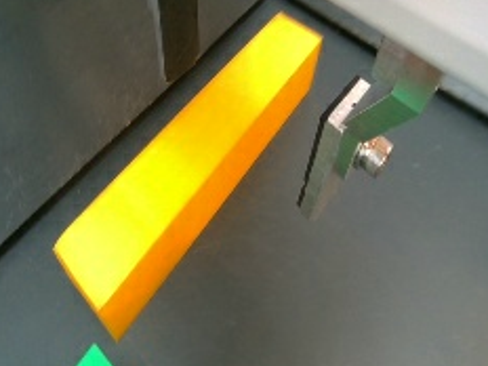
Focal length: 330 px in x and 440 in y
How wide is the long yellow-orange rectangular bar where the fingers would close on it? Measure in cm.
=> 5 cm.
Give me a length estimate for the long yellow-orange rectangular bar. Measure in cm.
=> 20 cm.
Guess how far the long yellow-orange rectangular bar is from the lens. Measure in cm.
=> 16 cm.
